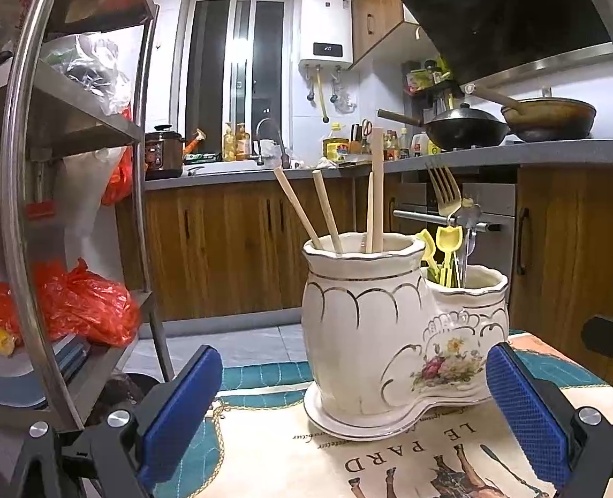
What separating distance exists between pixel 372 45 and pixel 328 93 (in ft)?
1.649

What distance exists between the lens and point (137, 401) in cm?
78.8

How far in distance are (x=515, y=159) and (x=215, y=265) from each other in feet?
4.420

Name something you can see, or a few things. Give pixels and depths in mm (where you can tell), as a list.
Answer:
- metal fork (445, 188)
- cloth (302, 496): 173 mm
- steel shelf rack (34, 148)
- white ceramic two-pot utensil holder (387, 336): 192 mm

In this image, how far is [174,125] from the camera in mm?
1965

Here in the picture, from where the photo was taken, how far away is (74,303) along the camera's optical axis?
456mm

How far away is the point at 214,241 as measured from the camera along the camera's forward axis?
5.067 ft

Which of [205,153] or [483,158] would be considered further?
[205,153]

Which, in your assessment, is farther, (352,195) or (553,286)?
(352,195)

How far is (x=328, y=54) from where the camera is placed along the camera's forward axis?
6.149 feet

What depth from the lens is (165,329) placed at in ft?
5.126

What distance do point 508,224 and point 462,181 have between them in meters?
0.223

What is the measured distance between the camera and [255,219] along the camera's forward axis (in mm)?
1571

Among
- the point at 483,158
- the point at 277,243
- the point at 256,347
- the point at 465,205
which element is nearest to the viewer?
the point at 465,205

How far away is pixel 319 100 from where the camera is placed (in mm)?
2064

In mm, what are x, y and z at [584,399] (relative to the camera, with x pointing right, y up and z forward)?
(255, -143, 202)

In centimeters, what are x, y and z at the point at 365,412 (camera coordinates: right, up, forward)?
(4.0, -11.8, 21.4)

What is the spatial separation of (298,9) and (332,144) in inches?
42.22
